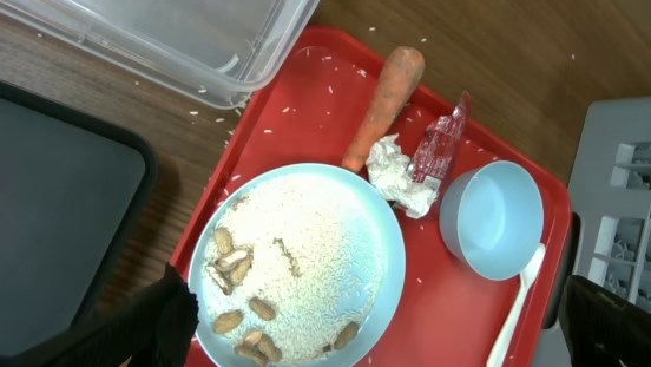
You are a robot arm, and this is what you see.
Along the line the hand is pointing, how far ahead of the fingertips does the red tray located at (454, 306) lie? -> 0.228 meters
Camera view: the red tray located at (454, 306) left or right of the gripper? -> right
